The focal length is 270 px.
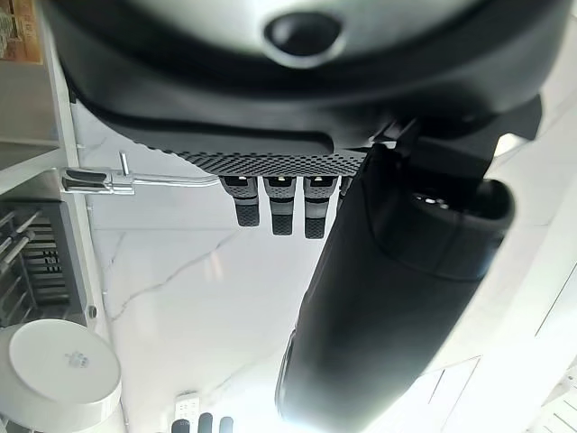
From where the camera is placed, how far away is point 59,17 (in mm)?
45

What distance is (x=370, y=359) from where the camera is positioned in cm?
7.3

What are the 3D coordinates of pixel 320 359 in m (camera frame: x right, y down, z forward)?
(0.006, 0.038, 0.080)

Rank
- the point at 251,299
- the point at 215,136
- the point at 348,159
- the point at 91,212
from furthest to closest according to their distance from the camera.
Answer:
the point at 251,299 → the point at 91,212 → the point at 348,159 → the point at 215,136

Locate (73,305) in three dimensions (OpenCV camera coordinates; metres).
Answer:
(-0.400, 0.136, 0.481)

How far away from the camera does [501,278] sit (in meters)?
1.058

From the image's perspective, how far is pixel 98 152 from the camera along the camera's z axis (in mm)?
540

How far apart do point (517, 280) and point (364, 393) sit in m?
1.329

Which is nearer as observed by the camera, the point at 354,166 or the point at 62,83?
the point at 354,166

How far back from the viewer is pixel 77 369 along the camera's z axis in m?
0.357

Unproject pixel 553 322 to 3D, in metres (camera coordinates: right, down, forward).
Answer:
(1.167, 0.437, 1.261)

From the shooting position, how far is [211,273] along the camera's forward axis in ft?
2.490

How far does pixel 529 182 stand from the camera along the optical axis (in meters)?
0.928

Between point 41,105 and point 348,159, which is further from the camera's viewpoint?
point 41,105

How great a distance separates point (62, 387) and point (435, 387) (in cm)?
132.2

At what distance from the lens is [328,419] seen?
0.086 meters

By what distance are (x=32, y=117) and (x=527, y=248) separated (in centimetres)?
143.6

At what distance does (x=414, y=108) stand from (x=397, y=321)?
0.048 meters

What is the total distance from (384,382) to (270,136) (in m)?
0.071

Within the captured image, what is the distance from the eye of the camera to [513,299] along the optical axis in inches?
44.33

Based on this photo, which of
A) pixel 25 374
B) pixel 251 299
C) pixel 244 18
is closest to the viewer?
pixel 244 18

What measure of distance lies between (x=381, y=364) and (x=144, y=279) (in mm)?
741

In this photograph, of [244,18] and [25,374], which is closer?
[244,18]
